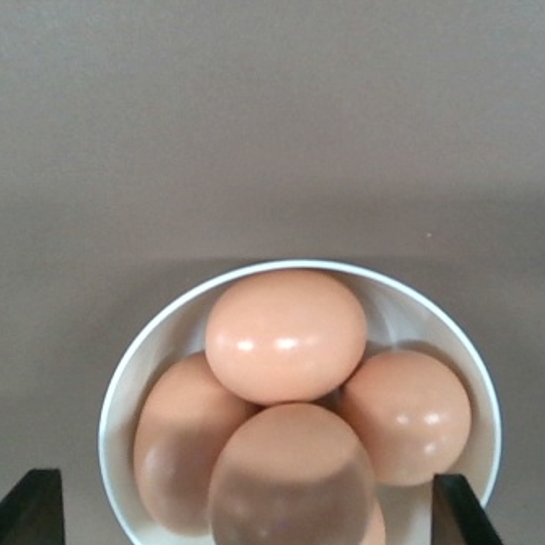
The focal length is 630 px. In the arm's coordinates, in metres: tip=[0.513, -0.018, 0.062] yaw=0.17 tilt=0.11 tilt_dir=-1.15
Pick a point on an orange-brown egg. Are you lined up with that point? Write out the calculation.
Orange-brown egg: pixel (190, 413)
Where the gripper would land: (254, 449)
Error right in the image ≈ -0.021 m
Error up in the image ≈ 0.002 m
Image right, in the arm's axes = (cos(yaw), sin(yaw)) = (cos(0.17), sin(0.17)) = (0.986, 0.169)
Image up, in the arm's axes = (-sin(yaw), cos(yaw)) = (-0.169, 0.986)
Move = error right · image right + error up · image up = -0.021 · (0.986, 0.169) + 0.002 · (-0.169, 0.986) = (-0.021, -0.002) m
New position = tip + move = (0.513, -0.018) + (-0.021, -0.002) = (0.492, -0.020) m
Distance to move = √((-0.021)² + (-0.002)²) = 0.021 m
Lined up (within 0.02 m)? 0.021 ≥ 0.02, so no
